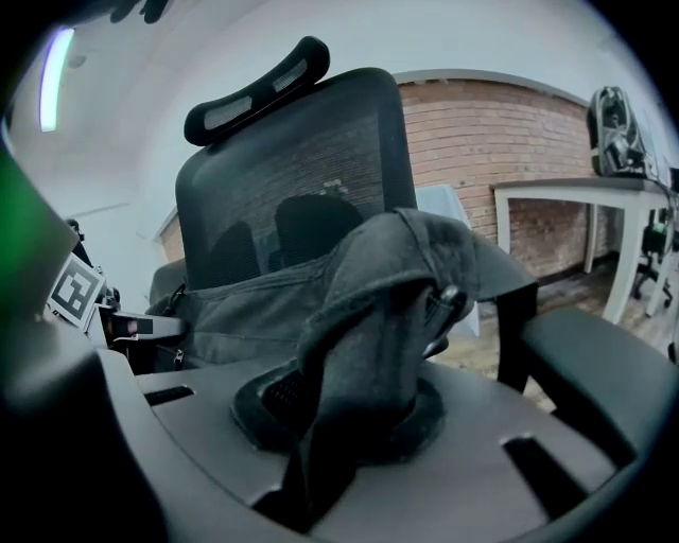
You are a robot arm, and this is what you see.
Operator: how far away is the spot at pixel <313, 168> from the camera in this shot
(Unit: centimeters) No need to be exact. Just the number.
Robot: 21
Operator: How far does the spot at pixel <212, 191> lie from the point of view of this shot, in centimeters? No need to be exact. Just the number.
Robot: 25
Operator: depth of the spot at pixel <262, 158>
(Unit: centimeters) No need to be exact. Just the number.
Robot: 22
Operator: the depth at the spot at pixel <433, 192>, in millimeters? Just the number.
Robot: 279
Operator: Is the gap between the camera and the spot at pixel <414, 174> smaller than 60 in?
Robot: Yes
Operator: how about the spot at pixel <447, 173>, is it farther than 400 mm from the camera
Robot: Yes
